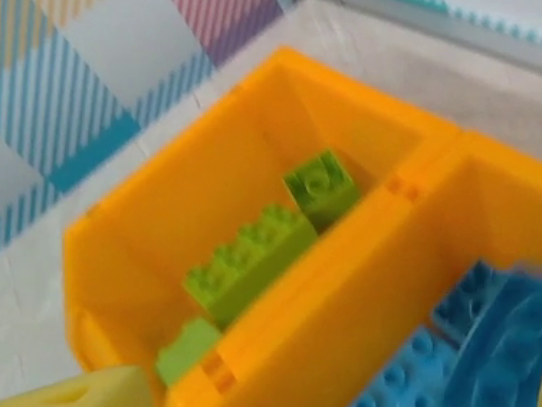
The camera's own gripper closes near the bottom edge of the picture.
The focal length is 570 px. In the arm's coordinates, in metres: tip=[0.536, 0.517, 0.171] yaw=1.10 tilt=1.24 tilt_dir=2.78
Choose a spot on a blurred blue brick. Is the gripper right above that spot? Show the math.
Blurred blue brick: pixel (521, 353)
Where the gripper would land: below the image
Error right in the image ≈ 0.031 m
Error up in the image ≈ 0.046 m
Image right, in the arm's axes = (cos(yaw), sin(yaw)) = (cos(1.10), sin(1.10)) = (0.454, 0.891)
Image up, in the arm's axes = (-sin(yaw), cos(yaw)) = (-0.891, 0.454)
Move = error right * image right + error up * image up = 0.031 * (0.454, 0.891) + 0.046 * (-0.891, 0.454) = (-0.027, 0.049) m
New position = tip + move = (0.536, 0.517) + (-0.027, 0.049) = (0.509, 0.566) m
Length of the move = sqrt((-0.027)^2 + 0.049^2) = 0.056 m
Lined up (within 0.02 m)? 0.056 >= 0.02, so no
